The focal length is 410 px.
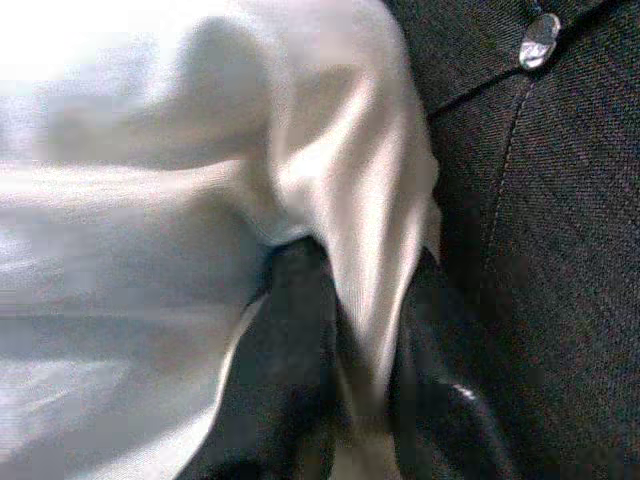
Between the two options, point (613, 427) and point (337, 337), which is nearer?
point (337, 337)

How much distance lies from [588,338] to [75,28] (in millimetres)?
123

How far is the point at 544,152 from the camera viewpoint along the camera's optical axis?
3.89 inches

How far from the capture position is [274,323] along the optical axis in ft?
0.208

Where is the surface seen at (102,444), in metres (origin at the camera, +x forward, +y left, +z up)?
(0.082, 0.044, -0.042)

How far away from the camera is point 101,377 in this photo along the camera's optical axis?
3.10 inches

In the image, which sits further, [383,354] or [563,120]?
[563,120]

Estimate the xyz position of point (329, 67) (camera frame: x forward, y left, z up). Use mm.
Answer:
(67, -1, 27)

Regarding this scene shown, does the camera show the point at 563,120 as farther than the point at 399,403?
Yes

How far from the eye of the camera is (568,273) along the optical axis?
99 mm

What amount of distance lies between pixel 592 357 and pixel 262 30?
0.103m

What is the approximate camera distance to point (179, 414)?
86 millimetres

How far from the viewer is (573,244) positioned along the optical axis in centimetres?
9.7

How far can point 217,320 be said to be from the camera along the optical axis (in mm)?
85

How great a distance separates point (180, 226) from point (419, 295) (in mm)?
42

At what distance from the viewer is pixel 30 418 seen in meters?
0.076

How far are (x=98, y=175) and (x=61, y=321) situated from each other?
0.027m

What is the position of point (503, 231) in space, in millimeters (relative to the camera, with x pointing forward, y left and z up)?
(110, -49, 1)

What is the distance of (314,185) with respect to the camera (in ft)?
0.216

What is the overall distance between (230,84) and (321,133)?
0.055 ft

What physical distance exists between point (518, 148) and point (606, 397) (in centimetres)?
6.4
